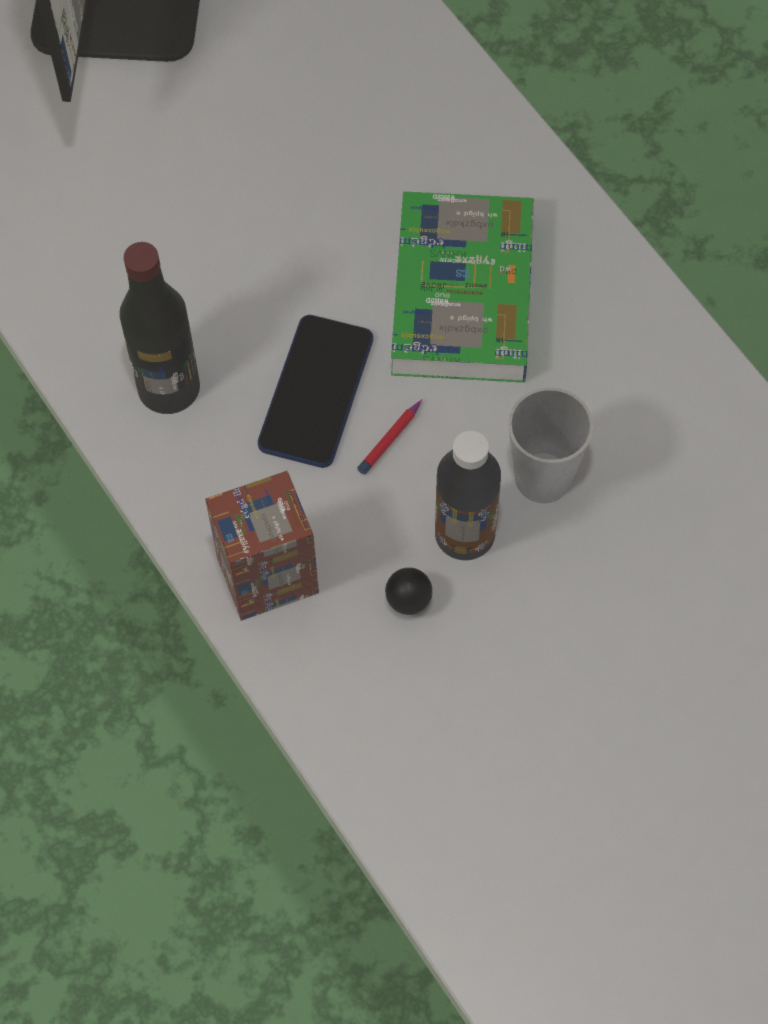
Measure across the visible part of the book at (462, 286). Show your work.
Real size ≈ 12.7 cm
Edge pixels: (396, 283), (529, 290)
Apparent size = √((529 − 396)² + (290 − 283)²) = 133 px
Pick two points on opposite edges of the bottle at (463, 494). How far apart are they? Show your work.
Real size ≈ 5.4 cm
Edge pixels: (436, 494), (498, 496)
Apparent size = √((498 − 436)² + (496 − 494)²) = 62 px
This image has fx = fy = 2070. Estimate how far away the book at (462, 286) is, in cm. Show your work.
Distance = focal length × real size ÷ apparent size = 2070 × 12.7 ÷ 133 = 197.7 cm
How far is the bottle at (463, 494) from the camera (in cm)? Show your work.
Distance = focal length × real size ÷ apparent size = 2070 × 5.4 ÷ 62 = 180.3 cm
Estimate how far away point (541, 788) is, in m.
1.797
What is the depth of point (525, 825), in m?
1.784
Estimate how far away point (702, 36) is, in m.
2.947
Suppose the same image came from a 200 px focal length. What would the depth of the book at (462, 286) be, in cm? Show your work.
Distance = focal length × real size ÷ apparent size = 200 × 12.7 ÷ 133 = 19.1 cm
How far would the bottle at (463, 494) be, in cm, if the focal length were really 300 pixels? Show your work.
Distance = focal length × real size ÷ apparent size = 300 × 5.4 ÷ 62 = 26.1 cm
